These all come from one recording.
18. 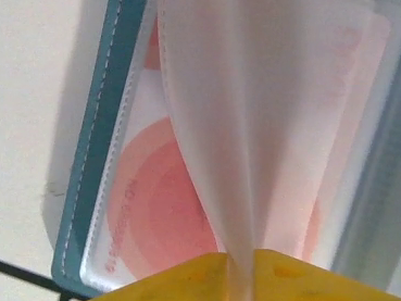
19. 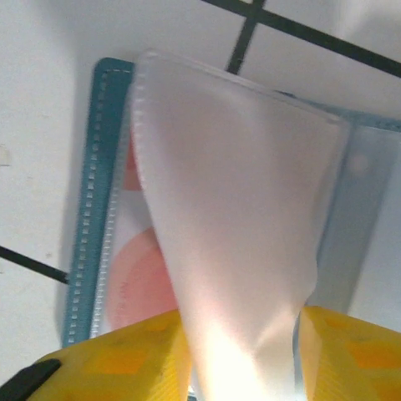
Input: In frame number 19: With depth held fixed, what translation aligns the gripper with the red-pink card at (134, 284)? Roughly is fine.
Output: It needs 35 mm left and 3 mm up.
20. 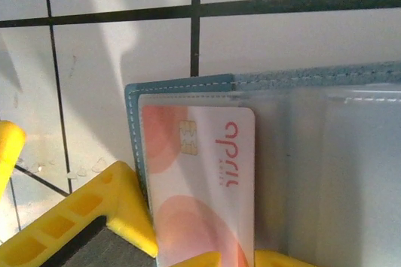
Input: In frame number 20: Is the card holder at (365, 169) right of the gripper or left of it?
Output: Right.
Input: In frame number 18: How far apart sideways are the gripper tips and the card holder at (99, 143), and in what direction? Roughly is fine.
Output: Around 37 mm left.
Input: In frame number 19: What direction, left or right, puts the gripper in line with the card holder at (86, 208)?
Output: That's left.
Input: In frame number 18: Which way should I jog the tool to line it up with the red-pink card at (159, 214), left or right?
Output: My answer: left.
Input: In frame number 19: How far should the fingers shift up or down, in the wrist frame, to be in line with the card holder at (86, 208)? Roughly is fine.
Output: Estimate: 26 mm up.
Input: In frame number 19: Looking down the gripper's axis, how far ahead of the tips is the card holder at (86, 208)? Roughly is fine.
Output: Roughly 22 mm.
